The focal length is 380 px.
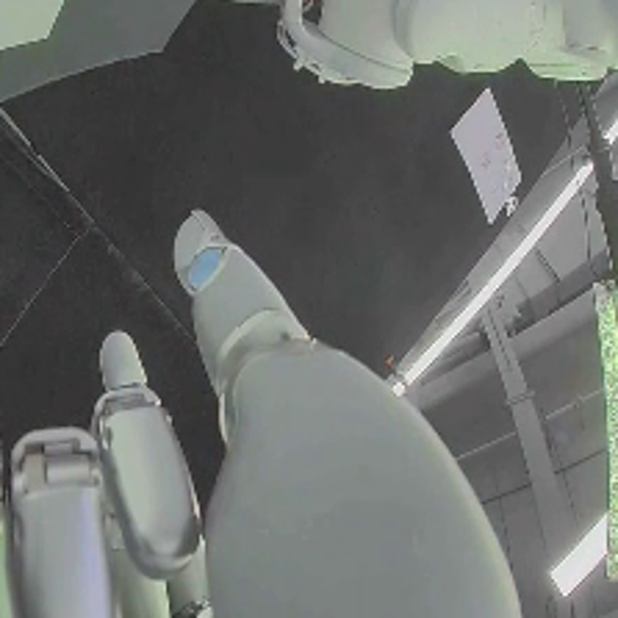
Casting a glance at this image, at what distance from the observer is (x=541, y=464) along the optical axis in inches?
79.72

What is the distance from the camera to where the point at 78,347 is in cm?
70.8

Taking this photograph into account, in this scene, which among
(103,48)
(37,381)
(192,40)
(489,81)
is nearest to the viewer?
(103,48)

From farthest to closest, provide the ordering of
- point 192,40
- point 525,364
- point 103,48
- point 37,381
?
point 525,364 → point 192,40 → point 37,381 → point 103,48

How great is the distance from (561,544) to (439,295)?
59.64 inches

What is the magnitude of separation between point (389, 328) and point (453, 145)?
0.516 meters

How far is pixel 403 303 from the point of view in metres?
1.208

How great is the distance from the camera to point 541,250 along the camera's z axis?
2.990 metres

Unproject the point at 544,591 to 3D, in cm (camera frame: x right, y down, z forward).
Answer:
(157.8, 132.1, 187.4)

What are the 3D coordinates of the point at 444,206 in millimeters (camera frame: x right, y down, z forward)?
(440, -271, 1185)

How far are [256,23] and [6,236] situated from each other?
702 millimetres

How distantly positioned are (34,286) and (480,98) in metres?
1.360

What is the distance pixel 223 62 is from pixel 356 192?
1.487 ft

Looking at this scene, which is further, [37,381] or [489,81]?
[489,81]

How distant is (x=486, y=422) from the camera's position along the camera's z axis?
8.742 feet

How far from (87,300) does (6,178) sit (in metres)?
0.315

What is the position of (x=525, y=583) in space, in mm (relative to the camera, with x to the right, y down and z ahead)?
(1495, 1336, 1994)

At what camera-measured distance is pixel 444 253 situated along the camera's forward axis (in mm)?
1222

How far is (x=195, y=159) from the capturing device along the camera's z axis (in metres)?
0.885

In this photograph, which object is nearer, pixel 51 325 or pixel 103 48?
pixel 103 48

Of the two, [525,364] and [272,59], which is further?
[525,364]

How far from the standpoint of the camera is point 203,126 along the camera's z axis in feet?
2.866

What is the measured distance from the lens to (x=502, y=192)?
49.60 inches
